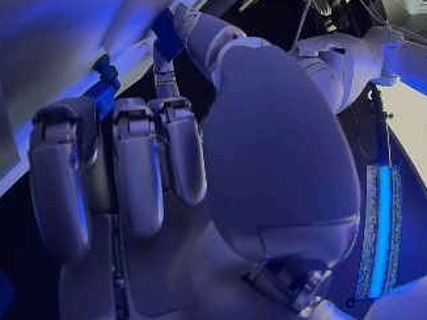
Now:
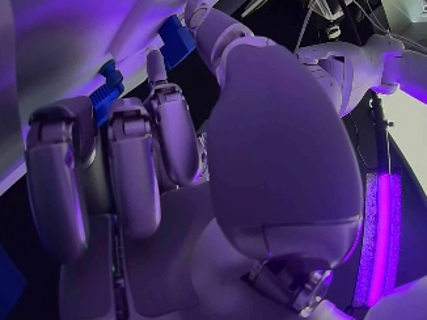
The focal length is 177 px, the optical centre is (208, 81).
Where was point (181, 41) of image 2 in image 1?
[176, 36]
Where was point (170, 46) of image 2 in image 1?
[165, 41]
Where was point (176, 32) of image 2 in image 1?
[170, 26]
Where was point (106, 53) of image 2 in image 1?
[99, 47]
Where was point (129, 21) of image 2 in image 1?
[122, 13]
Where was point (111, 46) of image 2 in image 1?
[104, 39]
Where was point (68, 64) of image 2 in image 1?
[60, 60]
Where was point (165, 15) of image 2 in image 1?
[159, 7]
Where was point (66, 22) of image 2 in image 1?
[54, 15]
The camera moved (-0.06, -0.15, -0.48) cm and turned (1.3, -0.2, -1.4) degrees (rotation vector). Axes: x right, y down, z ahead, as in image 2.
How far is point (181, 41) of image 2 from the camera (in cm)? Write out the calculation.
Match in image 1: (176, 36)
Lens distortion: too large to triangulate
Estimated depth ≈ 12.1 cm
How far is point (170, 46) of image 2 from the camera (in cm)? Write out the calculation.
Match in image 1: (165, 41)
Lens distortion: too large to triangulate
Estimated depth ≈ 12.7 cm
